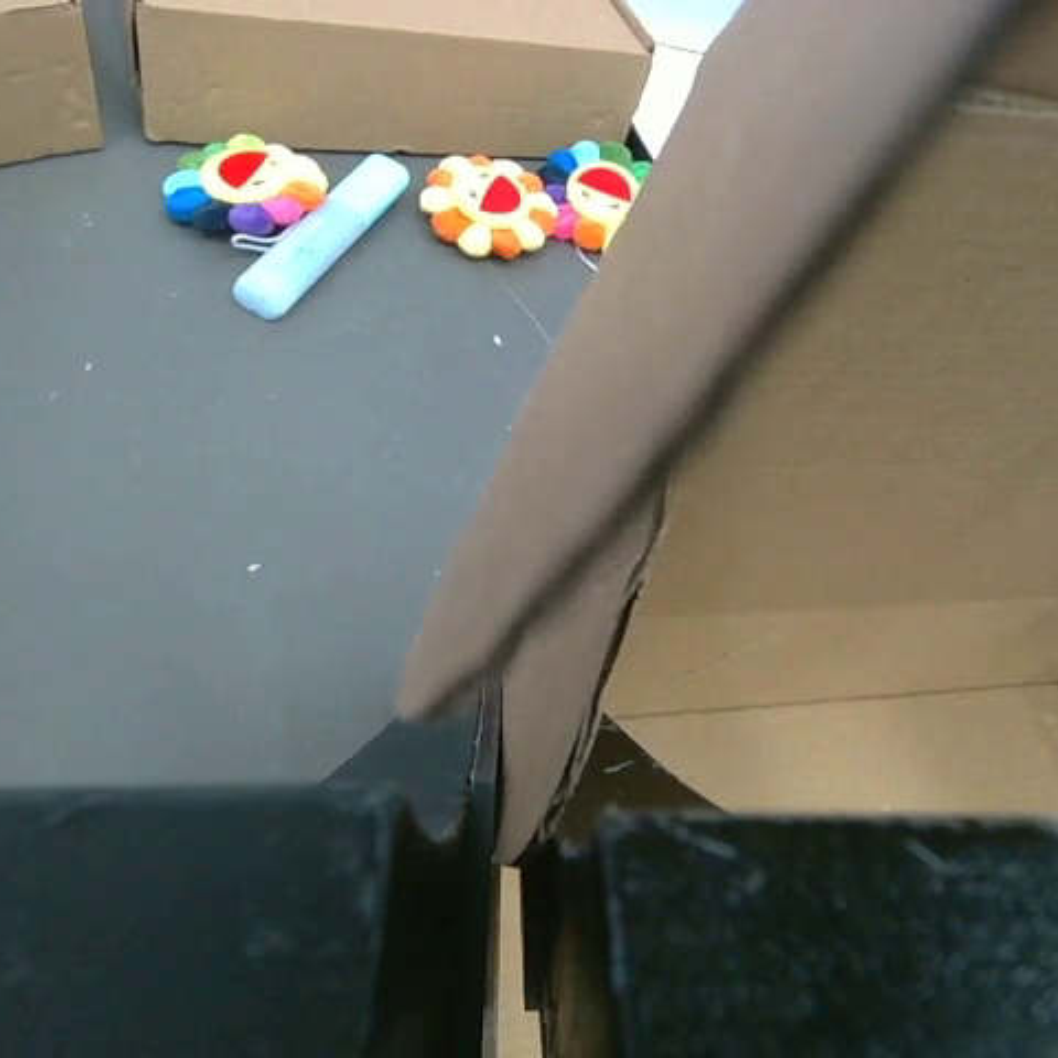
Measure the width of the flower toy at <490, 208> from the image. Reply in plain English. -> Around 6.6 cm, I'd say.
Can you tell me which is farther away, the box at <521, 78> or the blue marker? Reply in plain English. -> I think the box.
